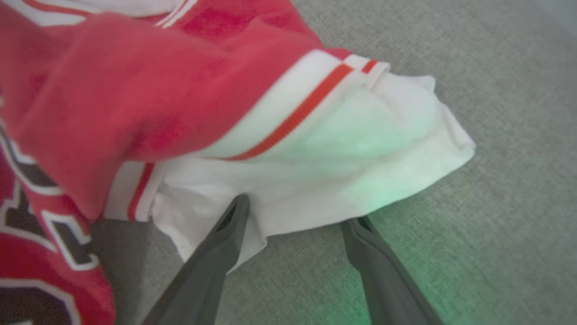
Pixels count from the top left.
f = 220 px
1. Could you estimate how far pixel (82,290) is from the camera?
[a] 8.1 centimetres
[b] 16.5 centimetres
a
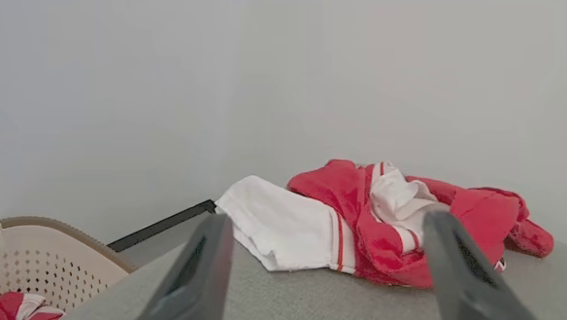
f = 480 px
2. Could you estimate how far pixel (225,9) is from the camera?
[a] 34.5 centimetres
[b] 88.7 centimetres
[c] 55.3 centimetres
b
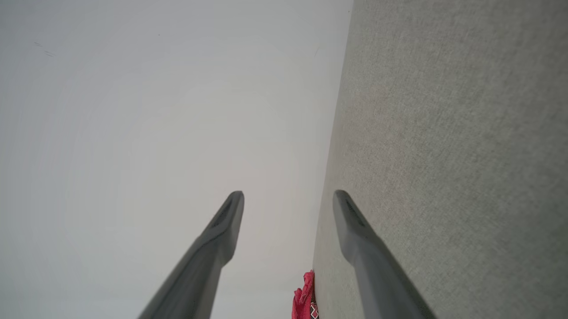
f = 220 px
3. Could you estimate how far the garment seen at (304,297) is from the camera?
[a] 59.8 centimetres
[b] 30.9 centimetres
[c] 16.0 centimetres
a
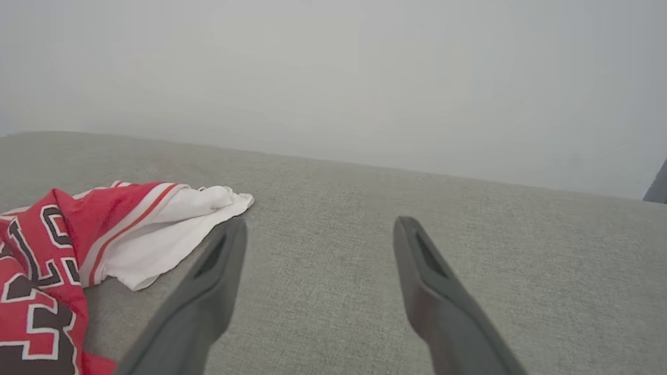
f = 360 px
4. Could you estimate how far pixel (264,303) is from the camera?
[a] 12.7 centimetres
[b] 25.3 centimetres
b
